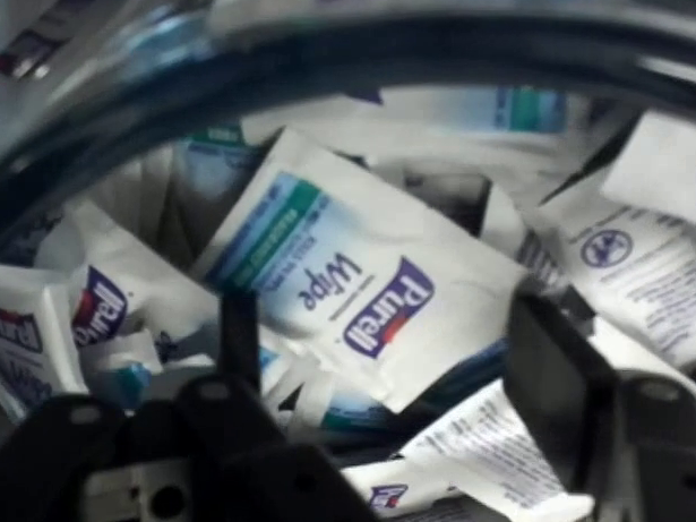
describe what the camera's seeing Black gripper fingers are reaching into a clear, round-rimmed container full of white Purell wipe sachets with purple, blue and green printing.
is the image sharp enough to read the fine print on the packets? No, it's a bit soft and grainy, so the fine print is just a blur.
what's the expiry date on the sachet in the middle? I can't tell the expiry date from this photo.
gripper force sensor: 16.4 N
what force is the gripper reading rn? The gripper force sensor reads 16.4 N.
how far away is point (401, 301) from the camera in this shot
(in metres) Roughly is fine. 0.17 metres
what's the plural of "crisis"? The plural of "crisis" is "crises".
